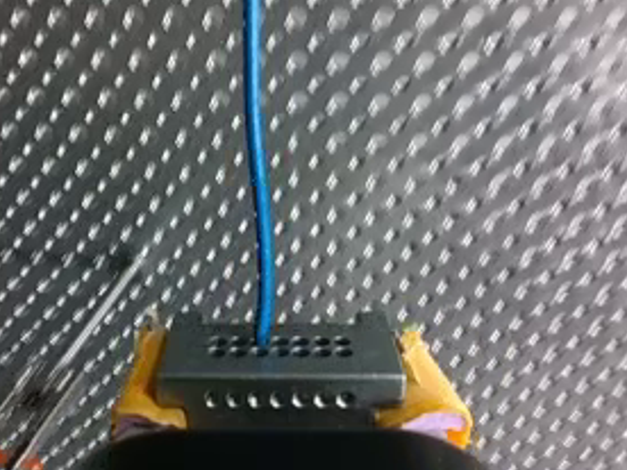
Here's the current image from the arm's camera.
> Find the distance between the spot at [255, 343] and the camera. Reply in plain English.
Along the camera's viewing axis, the spot at [255, 343] is 0.121 meters out.
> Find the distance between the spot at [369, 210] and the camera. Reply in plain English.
Along the camera's viewing axis, the spot at [369, 210] is 0.363 meters out.
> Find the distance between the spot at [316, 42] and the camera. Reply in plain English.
Along the camera's viewing axis, the spot at [316, 42] is 0.329 meters out.
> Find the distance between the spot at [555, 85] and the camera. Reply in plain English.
Along the camera's viewing axis, the spot at [555, 85] is 0.323 meters out.
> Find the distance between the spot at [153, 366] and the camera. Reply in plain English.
Along the camera's viewing axis, the spot at [153, 366] is 0.121 meters out.
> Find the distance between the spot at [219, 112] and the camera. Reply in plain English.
Along the camera's viewing axis, the spot at [219, 112] is 0.348 meters out.
